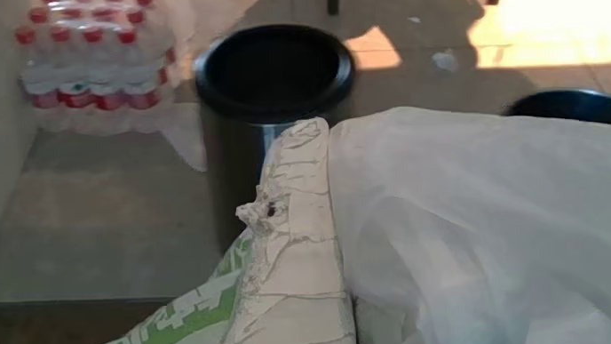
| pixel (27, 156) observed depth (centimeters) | 105.9 |
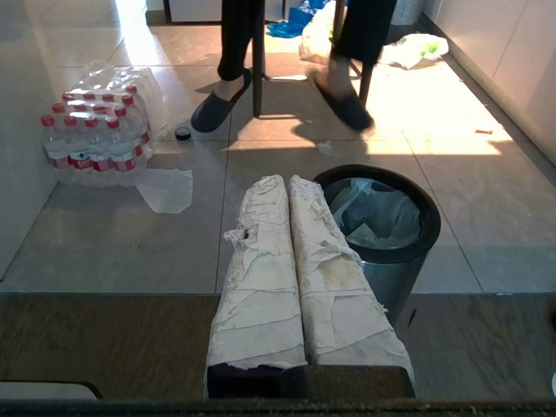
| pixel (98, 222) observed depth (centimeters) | 99.7 |
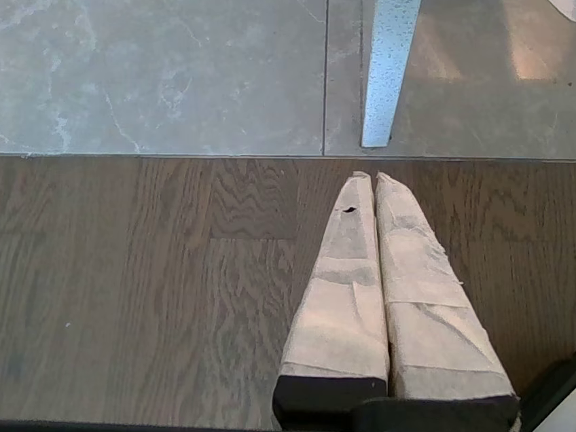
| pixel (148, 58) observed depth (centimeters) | 79.9 |
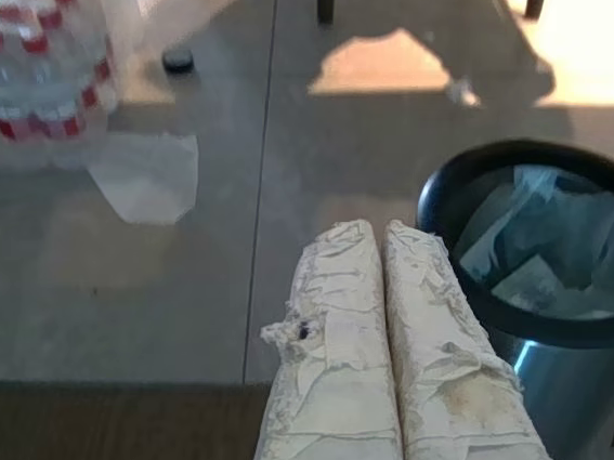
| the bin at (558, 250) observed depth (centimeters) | 63.9 |
